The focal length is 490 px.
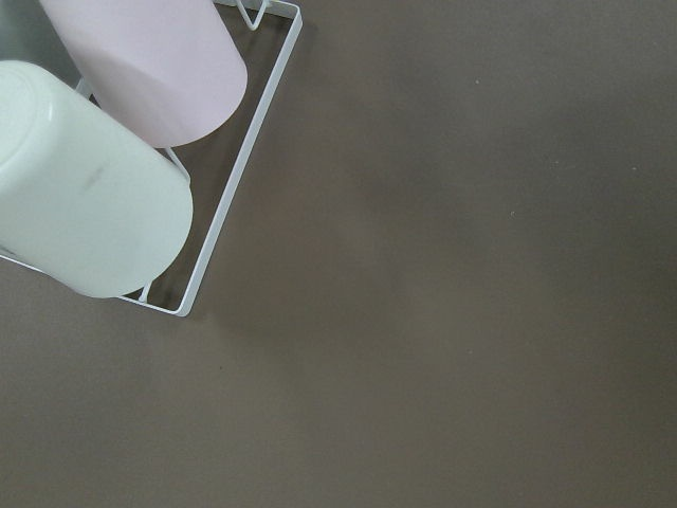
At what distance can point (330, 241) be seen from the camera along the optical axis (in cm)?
31.7

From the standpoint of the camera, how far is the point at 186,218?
23.0cm

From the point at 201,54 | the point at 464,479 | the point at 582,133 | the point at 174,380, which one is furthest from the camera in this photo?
the point at 582,133

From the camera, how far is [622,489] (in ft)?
0.885

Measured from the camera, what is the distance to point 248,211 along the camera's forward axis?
32.6 centimetres

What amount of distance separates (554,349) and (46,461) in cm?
31.1

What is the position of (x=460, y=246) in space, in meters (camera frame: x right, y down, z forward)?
(0.077, -0.007, 0.310)

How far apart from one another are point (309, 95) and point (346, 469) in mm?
244

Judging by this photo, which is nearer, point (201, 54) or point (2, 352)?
point (201, 54)

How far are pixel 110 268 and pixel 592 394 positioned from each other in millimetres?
265

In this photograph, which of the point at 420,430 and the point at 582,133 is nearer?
the point at 420,430

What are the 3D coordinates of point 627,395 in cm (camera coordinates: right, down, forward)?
(16.6, 7.9, 28.2)

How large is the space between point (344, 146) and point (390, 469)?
204 mm

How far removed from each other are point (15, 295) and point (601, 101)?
40.9 cm

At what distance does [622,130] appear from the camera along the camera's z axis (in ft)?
1.060

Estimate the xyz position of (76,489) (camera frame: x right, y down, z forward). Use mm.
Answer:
(-154, 137, 288)

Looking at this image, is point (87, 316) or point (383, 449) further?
point (87, 316)

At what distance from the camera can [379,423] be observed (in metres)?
0.287

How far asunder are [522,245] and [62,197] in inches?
9.89

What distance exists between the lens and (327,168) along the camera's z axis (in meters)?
0.330

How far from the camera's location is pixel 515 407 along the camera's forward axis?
0.932 ft

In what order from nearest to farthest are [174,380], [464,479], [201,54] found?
[201,54] → [464,479] → [174,380]

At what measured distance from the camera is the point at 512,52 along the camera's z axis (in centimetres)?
34.3
